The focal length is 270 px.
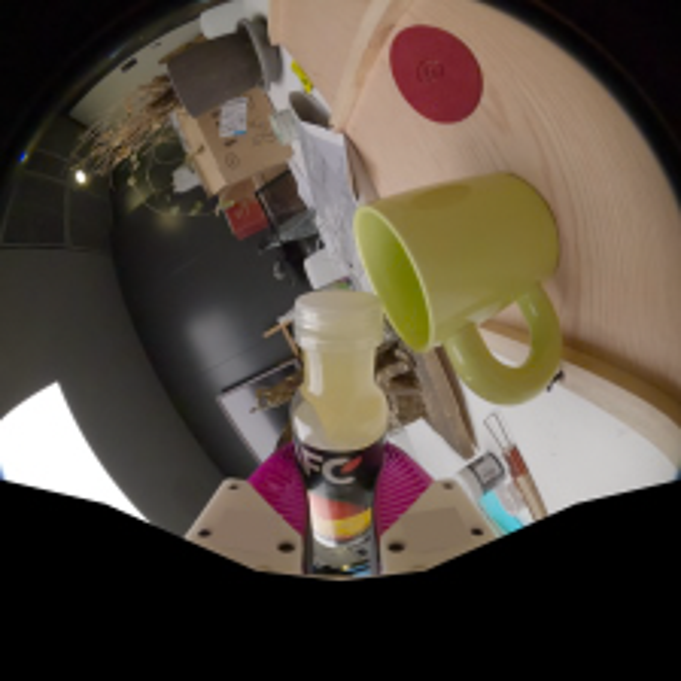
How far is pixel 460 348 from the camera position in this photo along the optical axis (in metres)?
0.105

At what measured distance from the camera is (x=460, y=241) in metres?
0.088

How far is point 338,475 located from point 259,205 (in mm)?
2069

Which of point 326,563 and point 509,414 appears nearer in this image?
point 509,414

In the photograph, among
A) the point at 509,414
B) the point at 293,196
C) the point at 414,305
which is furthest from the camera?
the point at 293,196

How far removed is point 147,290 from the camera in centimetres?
217.3

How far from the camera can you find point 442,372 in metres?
0.336

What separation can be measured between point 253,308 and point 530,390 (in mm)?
2434

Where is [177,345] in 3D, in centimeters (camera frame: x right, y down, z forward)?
(-165.4, 6.0, 230.7)

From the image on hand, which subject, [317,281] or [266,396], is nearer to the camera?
[266,396]

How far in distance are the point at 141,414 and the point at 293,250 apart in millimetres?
2020

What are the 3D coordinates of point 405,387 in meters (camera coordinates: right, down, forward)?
(0.107, 0.082, 0.435)

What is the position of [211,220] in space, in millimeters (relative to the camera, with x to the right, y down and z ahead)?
(-1262, -1144, 2150)

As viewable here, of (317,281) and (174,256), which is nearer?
(317,281)

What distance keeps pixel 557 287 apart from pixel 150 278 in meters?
2.999

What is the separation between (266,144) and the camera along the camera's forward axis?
578 mm

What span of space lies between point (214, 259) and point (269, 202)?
0.928 meters

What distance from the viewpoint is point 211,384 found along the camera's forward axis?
94.83 inches

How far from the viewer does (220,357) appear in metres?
2.378

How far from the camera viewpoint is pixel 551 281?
0.389 ft

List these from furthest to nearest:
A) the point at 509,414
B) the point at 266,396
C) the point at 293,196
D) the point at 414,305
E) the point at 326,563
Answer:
the point at 326,563, the point at 293,196, the point at 266,396, the point at 509,414, the point at 414,305

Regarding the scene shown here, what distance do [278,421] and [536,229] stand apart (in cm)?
260.4

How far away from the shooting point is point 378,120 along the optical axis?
0.192 m
